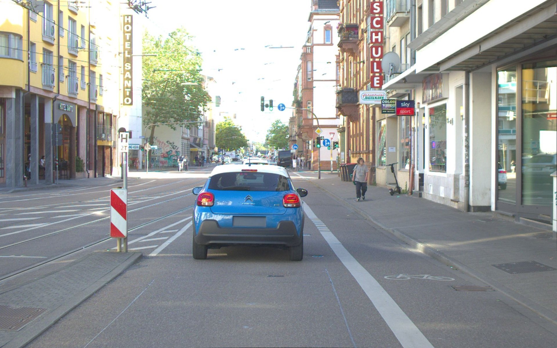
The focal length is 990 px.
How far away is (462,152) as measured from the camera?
2834cm

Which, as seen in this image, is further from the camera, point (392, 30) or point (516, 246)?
point (392, 30)

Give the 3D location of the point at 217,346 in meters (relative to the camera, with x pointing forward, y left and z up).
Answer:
(8.06, 0.48, -1.42)

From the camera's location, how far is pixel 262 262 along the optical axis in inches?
586

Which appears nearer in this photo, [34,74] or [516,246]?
[516,246]

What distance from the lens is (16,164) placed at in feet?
193

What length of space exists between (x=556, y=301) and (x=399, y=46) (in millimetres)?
34217

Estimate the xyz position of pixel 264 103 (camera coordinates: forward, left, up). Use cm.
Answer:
(7405, 91, 496)

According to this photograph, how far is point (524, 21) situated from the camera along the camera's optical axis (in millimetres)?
15854

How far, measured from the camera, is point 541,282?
1212 cm

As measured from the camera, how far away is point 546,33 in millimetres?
17835

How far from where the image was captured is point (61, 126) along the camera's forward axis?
58.3 m

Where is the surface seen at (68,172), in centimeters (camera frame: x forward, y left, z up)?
(6680, 1400, -13)

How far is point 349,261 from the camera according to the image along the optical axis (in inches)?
604

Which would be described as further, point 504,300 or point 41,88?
point 41,88

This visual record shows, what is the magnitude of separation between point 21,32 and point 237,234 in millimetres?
37372

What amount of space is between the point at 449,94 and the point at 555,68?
660cm

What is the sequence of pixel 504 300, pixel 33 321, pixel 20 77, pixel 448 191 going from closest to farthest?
pixel 33 321
pixel 504 300
pixel 448 191
pixel 20 77

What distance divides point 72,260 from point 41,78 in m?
39.3

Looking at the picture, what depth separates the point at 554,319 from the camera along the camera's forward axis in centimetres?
964

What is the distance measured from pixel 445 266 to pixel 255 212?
3068 millimetres

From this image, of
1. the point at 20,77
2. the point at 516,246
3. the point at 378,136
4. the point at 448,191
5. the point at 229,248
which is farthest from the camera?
the point at 378,136

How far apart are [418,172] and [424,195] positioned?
3.56m
